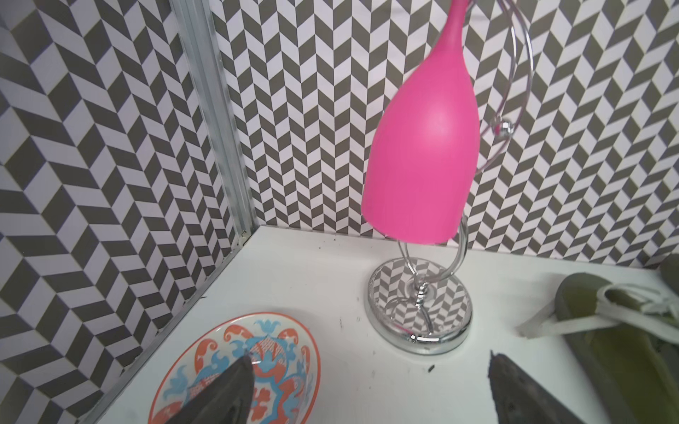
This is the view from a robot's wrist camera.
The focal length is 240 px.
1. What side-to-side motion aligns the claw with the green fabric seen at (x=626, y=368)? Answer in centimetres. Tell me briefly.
Approximately 27.7 centimeters to the right.
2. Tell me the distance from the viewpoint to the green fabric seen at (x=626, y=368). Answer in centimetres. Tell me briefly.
Depth: 23.7 centimeters.
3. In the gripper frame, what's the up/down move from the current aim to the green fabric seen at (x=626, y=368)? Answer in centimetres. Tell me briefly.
Jog 14.4 centimeters down.
